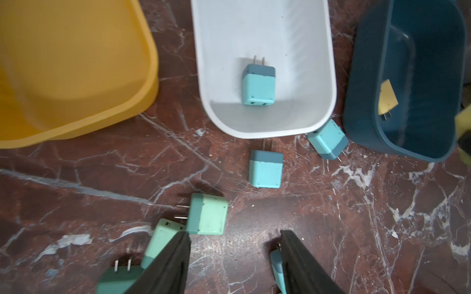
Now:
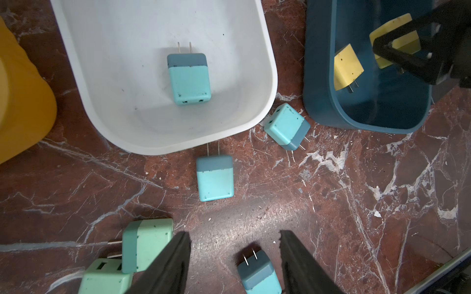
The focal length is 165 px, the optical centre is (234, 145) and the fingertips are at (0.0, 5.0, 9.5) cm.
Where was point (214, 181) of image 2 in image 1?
[267, 171]
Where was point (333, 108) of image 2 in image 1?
[374, 129]
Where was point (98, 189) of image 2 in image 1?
[172, 160]
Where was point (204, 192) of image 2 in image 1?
[258, 179]
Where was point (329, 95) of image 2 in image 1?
[371, 118]
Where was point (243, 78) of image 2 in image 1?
[299, 92]
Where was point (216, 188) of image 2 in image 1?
[267, 177]
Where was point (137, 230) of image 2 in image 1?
[203, 198]
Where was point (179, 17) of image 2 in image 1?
[256, 36]
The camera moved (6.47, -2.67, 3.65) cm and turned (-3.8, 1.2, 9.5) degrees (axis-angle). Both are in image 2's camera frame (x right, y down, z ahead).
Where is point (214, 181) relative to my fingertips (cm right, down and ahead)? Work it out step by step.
Match in image 1: (267, 171)
Lens distortion: small
Without the rotation = (267, 171) rotated by (3.8, -1.2, -9.5) degrees = (266, 154)
Parallax in x = 266 - 214 = 52 px
Pixels from centre = 266 - 234 = 32 px
Depth = (focal length * move right - pixels from centre * move ahead) / parallax = (165 * 6.47 - 32 * 3.65) / 52 = (1067.55 - 116.8) / 52 = 950.75 / 52 = 18.3 cm
Right of the camera ~ -2.2 cm
Down from the camera ~ 3.6 cm
From the fingertips = (right, down, depth) - fingertips = (-2.2, 3.6, 18.3) - (0.0, 5.0, 9.5) = (-2.2, -1.4, 8.8) cm
Between the fingers? no
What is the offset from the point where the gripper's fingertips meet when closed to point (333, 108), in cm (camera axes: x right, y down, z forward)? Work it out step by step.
Match in image 1: (374, 129)
Lens distortion: small
Without the rotation = (374, 129) rotated by (3.8, -1.2, -9.5) degrees = (365, 96)
Parallax in x = 365 - 333 = 32 px
Pixels from centre = 365 - 234 = 131 px
Depth = (focal length * move right - pixels from centre * move ahead) / parallax = (165 * 6.47 - 131 * 3.65) / 32 = (1067.55 - 478.15) / 32 = 589.4 / 32 = 18.4 cm
Right of the camera ~ 11.1 cm
Down from the camera ~ -3.9 cm
From the fingertips = (right, down, depth) - fingertips = (11.1, -3.9, 18.4) - (0.0, 5.0, 9.5) = (11.1, -8.9, 8.9) cm
Between the fingers? no
